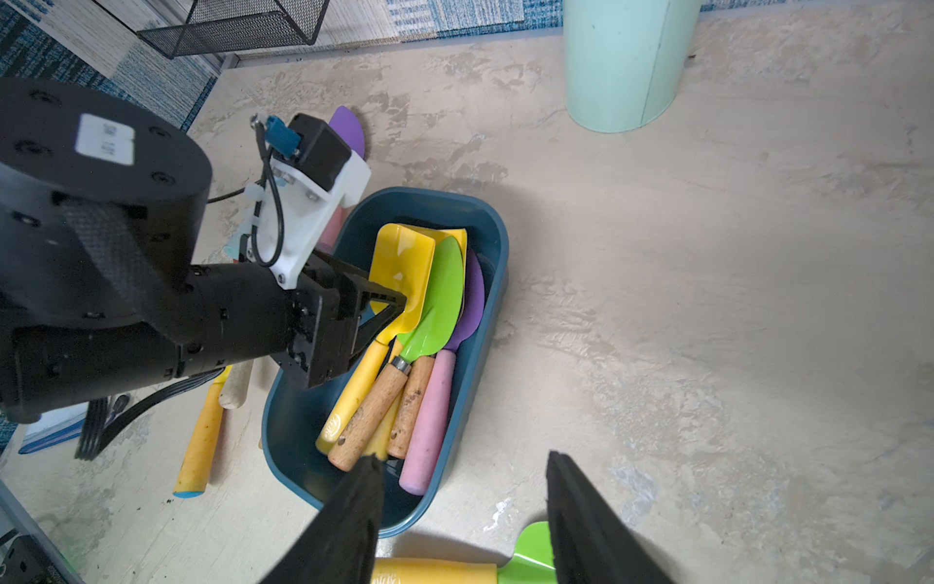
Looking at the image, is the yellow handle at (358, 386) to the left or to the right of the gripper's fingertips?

left

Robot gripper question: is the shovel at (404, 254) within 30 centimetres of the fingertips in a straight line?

yes

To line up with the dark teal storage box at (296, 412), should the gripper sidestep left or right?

left

